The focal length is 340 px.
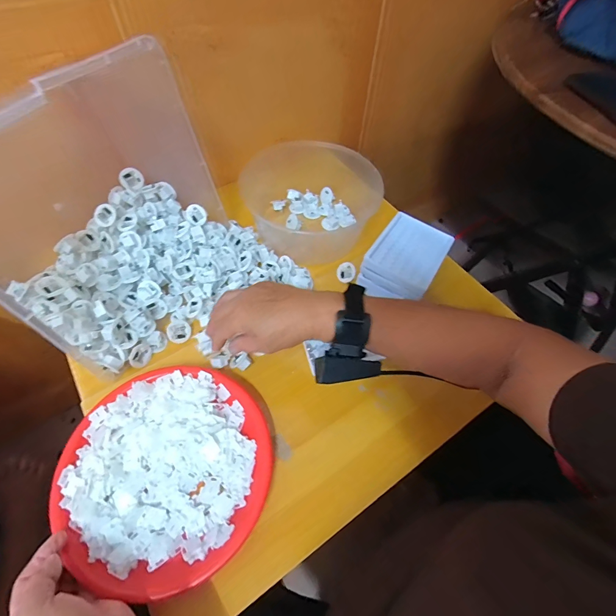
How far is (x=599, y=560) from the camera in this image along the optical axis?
187mm

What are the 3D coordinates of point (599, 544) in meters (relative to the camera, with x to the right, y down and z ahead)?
(0.163, 0.132, 0.193)

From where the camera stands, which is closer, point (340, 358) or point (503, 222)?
point (340, 358)

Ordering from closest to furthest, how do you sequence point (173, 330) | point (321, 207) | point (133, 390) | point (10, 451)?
point (133, 390)
point (173, 330)
point (321, 207)
point (10, 451)

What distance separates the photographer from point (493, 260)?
1.22m

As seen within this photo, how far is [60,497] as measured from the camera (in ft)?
1.19

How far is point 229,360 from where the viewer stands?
1.553 feet

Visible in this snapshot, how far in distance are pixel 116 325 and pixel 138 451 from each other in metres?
0.16

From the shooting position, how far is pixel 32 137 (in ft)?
1.49

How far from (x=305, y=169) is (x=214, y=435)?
1.847 ft

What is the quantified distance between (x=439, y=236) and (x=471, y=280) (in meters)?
0.11

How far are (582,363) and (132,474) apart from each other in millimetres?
459

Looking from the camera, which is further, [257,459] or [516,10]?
[516,10]

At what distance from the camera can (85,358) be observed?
16.53 inches

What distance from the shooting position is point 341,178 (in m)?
0.73

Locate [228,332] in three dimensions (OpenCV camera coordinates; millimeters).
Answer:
(-88, 27, 382)

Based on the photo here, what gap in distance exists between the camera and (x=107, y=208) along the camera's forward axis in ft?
1.65

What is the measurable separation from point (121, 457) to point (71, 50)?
503mm

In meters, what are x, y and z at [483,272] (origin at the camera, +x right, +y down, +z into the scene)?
(0.645, -0.128, 1.263)

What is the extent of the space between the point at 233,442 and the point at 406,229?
1.298 ft

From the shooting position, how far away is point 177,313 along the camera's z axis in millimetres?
504

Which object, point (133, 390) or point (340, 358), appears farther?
point (133, 390)

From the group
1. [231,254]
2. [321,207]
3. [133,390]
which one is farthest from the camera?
[321,207]
